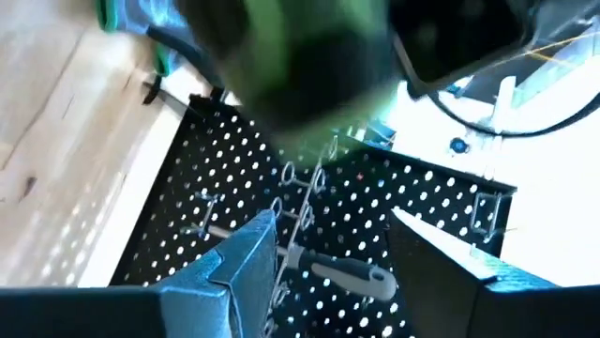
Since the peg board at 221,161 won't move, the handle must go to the left in the image to meet it.
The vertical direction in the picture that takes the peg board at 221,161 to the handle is down.
